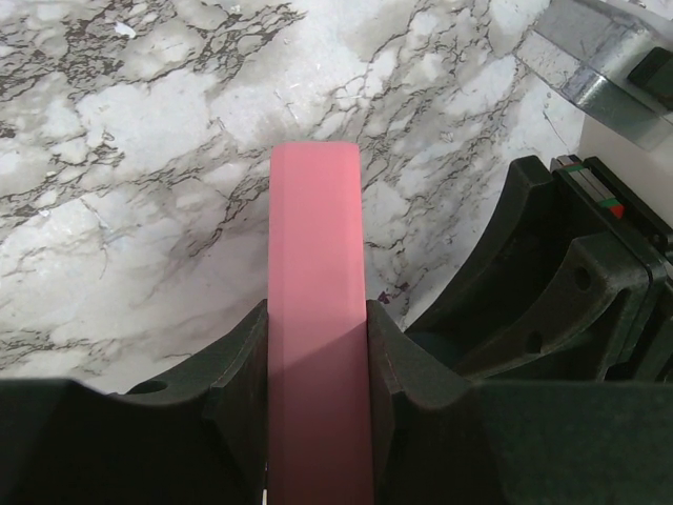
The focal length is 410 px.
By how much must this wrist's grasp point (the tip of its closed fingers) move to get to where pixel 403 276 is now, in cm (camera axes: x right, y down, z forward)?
(4.8, -0.7, 11.8)

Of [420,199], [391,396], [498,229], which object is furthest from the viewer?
[420,199]

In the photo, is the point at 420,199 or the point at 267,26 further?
the point at 420,199

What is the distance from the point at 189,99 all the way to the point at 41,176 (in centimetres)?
7.5

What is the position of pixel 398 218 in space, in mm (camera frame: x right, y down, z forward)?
(37, -25, 262)

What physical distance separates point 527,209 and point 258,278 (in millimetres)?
138

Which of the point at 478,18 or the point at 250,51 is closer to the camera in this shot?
the point at 250,51

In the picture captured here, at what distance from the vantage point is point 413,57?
258 millimetres

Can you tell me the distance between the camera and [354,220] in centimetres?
13.3

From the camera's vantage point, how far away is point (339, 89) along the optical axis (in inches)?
9.37

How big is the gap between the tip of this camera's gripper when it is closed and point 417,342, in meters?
0.071

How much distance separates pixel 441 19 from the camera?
266 mm

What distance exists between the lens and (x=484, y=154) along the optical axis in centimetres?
28.9

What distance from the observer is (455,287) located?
197 millimetres

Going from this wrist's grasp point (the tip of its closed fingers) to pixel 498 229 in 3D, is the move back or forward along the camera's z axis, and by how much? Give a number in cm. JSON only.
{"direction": "forward", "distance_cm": 3.0}

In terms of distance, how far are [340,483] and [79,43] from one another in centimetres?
20.8

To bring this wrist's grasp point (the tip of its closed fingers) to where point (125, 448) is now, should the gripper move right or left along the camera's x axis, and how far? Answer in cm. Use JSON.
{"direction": "left", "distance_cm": 1.8}

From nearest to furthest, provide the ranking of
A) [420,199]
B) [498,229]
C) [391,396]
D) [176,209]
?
1. [391,396]
2. [498,229]
3. [176,209]
4. [420,199]

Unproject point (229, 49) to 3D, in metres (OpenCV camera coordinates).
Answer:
(-0.057, -0.107, 0.210)

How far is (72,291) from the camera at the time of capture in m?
0.188

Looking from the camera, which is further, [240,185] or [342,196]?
[240,185]

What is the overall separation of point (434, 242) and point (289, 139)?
117 millimetres

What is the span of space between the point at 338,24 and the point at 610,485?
0.255 meters

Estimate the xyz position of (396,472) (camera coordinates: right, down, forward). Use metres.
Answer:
(0.010, 0.036, 0.069)

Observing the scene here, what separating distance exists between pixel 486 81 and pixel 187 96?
0.201 m

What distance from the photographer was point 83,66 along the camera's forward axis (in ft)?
0.600

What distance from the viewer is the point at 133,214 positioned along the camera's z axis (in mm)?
196
